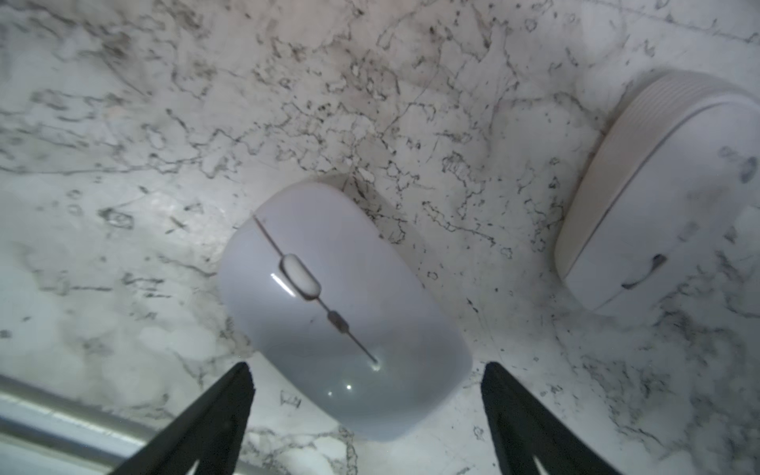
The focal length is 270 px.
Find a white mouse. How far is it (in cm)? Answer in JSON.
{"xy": [325, 299], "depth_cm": 8.5}
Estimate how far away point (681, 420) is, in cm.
15.9
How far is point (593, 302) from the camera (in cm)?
11.6
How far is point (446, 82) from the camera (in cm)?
10.5
